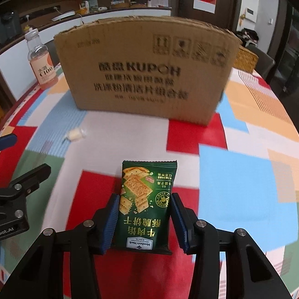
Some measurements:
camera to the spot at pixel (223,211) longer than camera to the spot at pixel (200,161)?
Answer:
no
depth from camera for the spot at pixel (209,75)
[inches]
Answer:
~5.6 in
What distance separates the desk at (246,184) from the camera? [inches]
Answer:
~6.6 in
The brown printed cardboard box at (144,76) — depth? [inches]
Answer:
~6.5 in
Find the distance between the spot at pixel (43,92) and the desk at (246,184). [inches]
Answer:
~20.4 in
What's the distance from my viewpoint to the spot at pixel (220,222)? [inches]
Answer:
~5.5 in
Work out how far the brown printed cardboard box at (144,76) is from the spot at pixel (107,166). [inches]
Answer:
~5.0 in
